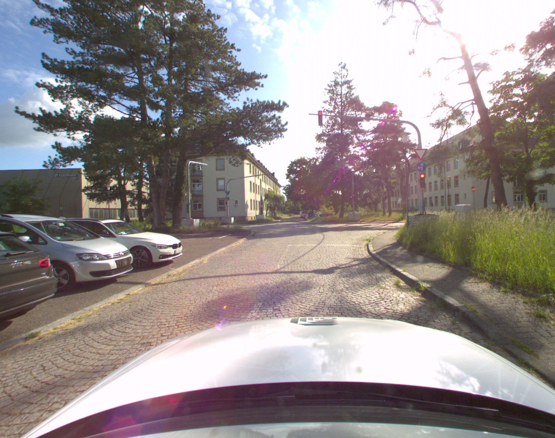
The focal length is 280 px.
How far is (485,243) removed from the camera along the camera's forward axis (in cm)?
584

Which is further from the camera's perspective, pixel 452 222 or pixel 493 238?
pixel 452 222

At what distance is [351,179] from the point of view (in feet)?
131

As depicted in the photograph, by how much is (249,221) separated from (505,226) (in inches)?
1685

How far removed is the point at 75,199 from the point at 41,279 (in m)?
58.2

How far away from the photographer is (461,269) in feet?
20.0

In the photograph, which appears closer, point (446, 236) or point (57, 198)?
point (446, 236)

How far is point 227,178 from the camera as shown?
1993 inches

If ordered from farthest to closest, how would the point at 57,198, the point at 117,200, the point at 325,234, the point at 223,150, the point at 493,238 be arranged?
the point at 57,198 > the point at 117,200 > the point at 223,150 > the point at 325,234 > the point at 493,238

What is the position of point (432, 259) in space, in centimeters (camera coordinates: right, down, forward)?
(436, 113, 753)

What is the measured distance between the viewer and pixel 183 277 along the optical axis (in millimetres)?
7673

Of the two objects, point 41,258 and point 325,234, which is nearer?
point 41,258

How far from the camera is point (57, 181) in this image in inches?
2122

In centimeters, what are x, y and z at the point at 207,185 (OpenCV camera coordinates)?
(-1182, -575, 5107)

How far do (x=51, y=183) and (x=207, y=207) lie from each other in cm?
2759

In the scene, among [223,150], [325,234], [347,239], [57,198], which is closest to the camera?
[347,239]

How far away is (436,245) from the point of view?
8.13 metres

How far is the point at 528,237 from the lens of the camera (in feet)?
17.3

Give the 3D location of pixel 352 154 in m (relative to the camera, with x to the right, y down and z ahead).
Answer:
(10.25, -8.57, 36.98)

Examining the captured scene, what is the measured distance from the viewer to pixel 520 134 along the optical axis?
69.5 ft

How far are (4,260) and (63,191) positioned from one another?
196 ft

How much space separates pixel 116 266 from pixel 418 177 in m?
75.8

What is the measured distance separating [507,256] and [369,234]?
12834mm
